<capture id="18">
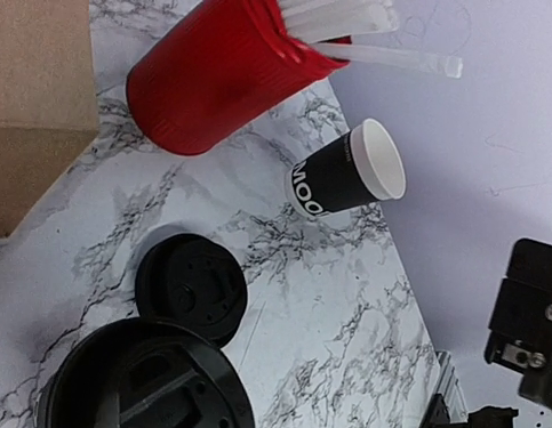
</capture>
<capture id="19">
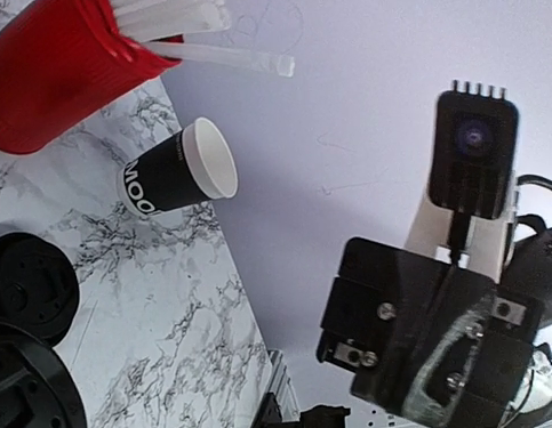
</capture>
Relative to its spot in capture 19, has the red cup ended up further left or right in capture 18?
right

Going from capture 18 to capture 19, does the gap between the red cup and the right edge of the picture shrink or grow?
grow

